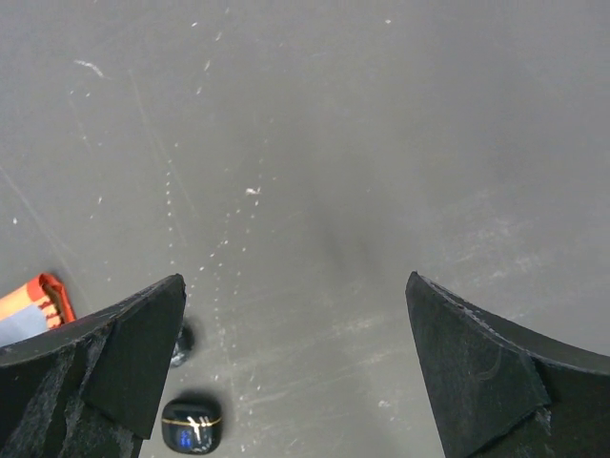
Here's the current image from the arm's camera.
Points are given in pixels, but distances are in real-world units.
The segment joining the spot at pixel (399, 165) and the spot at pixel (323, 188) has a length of 6.1 cm.
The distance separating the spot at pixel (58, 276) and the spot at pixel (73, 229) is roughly 5.1 cm.
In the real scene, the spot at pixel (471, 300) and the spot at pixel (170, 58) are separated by 33.0 cm, point to point.
